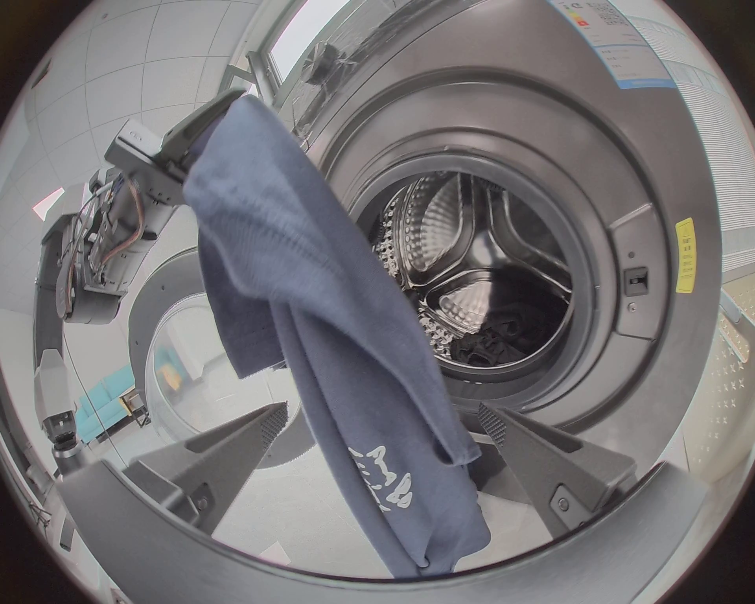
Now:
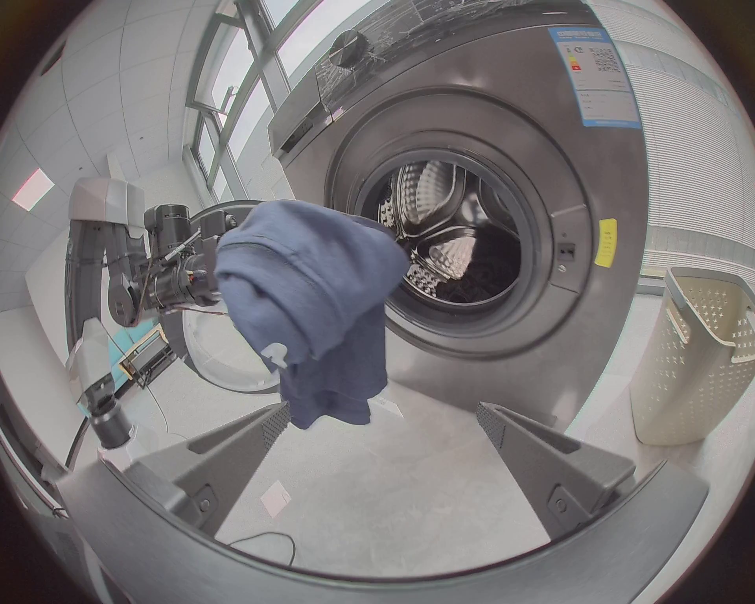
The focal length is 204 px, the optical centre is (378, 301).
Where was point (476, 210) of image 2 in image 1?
[489, 249]
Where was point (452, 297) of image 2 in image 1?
[471, 358]
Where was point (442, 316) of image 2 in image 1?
[460, 386]
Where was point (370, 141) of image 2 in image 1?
[353, 163]
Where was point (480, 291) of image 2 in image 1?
[506, 348]
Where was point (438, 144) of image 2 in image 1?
[437, 148]
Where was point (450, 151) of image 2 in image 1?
[454, 154]
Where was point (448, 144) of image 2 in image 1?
[448, 146]
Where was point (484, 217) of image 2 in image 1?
[501, 256]
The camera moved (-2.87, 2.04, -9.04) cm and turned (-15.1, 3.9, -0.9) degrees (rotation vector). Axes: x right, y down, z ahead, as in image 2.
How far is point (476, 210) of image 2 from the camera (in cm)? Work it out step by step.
In image 1: (489, 249)
Lens distortion: too large to triangulate
Depth by eye: about 47.3 cm
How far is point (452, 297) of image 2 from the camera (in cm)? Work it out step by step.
In image 1: (471, 358)
Lens distortion: small
Without the rotation = (471, 358) rotated by (15.1, -3.9, 0.9) degrees = (451, 303)
Parallax in y = 303 - 297 = 6 px, too small to triangulate
Depth by eye: about 45.1 cm
